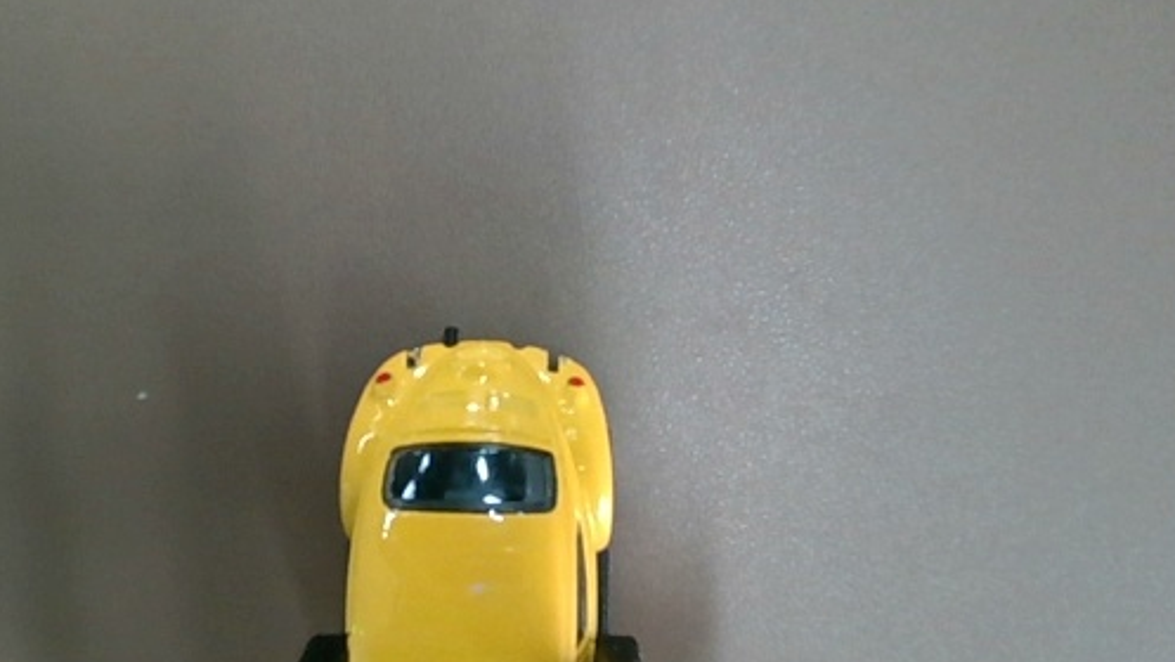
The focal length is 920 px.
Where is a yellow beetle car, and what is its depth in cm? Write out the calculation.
Location: (476, 459)
Endpoints: (345, 611), (595, 617)
Size in pixels = √((595 - 345)² + (617 - 611)²) = 250 px
Actual size ≈ 3.7 cm
Depth = focal length · actual size / size in pixels = 920 · 3.7 / 250 = 13.6 cm
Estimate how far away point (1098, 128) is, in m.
0.164
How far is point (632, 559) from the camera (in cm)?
16.6
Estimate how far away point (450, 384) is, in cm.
13.6
